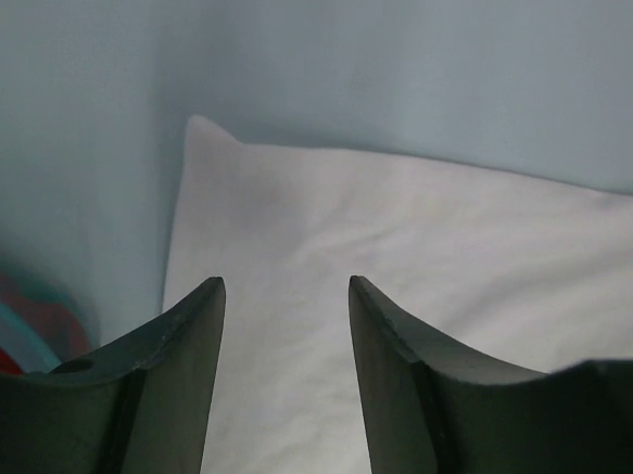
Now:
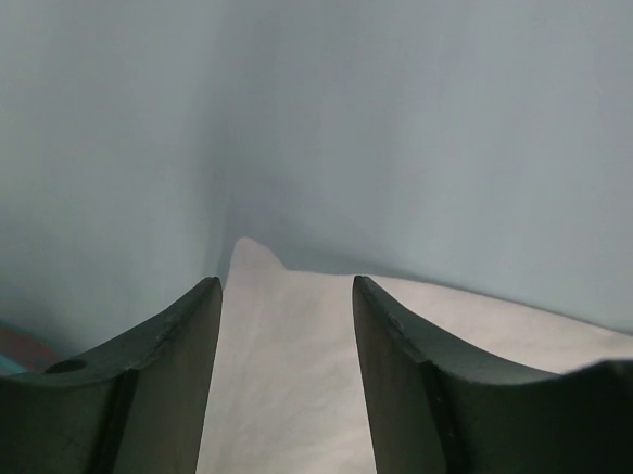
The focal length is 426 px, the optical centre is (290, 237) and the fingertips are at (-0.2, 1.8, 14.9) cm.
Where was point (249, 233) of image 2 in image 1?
[199, 112]
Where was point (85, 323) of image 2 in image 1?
[30, 239]
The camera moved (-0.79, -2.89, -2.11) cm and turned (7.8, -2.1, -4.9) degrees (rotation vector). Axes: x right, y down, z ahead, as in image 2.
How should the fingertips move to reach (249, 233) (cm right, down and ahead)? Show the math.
In image 1: (199, 112)
Lens distortion: small
Without the rotation = (199, 112) rotated by (-7.8, 2.1, 4.9) degrees = (226, 167)
Shift in y = 167 - 233 = -66 px
Pixels from centre = 167 - 237 = -70 px
Depth = (focal length * move down - pixels from centre * move ahead) / shift = (426 * (-2.89) - (-70) * (-2.11)) / (-66) = (-1231.14 - 147.7) / (-66) = -1378.84 / (-66) = 20.9 cm
Right of the camera = (x - centre x) * depth / focal length = (249 - 290) * 20.9 / 426 = -2.0 cm
Down from the camera = (y - centre y) * depth / focal length = (233 - 237) * 20.9 / 426 = -0.2 cm
From the fingertips = (right, down, depth) - fingertips = (-2.0, -0.2, 20.9) - (-0.2, 1.8, 14.9) = (-1.8, -2.0, 6.0) cm
Would closing now pinch that exact spot? no
